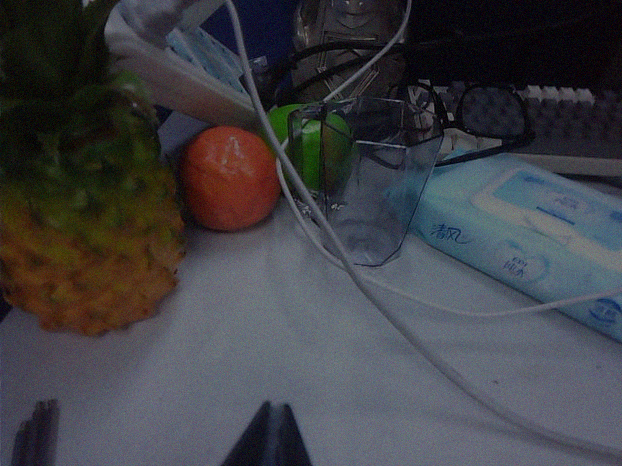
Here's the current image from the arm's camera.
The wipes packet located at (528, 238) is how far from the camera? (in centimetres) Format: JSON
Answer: {"result_cm": 29.5}
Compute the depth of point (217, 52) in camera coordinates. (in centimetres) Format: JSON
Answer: {"result_cm": 39.5}
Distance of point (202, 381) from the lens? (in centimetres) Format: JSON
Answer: {"result_cm": 24.2}
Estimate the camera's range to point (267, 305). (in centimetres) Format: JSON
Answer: {"result_cm": 28.8}
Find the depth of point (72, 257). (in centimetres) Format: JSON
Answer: {"result_cm": 21.3}
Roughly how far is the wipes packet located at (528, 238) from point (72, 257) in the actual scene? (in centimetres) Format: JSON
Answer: {"result_cm": 27.1}
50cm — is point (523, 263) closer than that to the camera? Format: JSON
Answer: {"result": true}
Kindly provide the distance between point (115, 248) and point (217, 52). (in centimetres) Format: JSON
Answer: {"result_cm": 24.2}
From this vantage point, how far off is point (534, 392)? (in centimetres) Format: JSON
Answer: {"result_cm": 24.7}
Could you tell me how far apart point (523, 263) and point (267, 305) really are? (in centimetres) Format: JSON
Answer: {"result_cm": 17.0}
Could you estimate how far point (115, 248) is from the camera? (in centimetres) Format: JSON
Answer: {"result_cm": 22.3}
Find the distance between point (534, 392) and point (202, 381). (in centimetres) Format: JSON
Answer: {"result_cm": 18.4}
